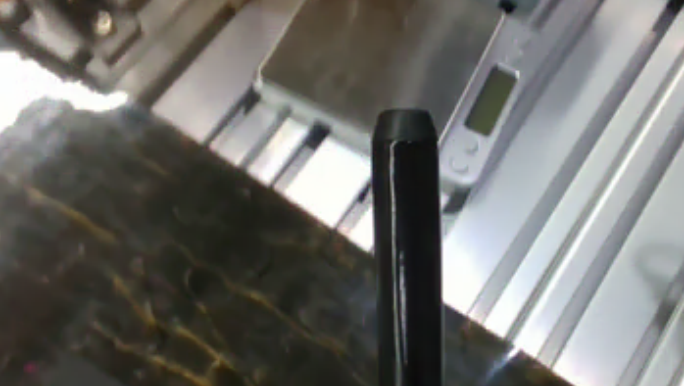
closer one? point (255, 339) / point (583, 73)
point (255, 339)

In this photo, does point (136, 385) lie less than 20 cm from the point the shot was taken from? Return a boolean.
false

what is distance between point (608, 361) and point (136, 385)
22.2 cm

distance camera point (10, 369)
40.3 cm

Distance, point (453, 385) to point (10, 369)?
19.7 cm

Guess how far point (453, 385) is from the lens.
40.9 cm

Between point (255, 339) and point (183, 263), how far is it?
5.1 cm

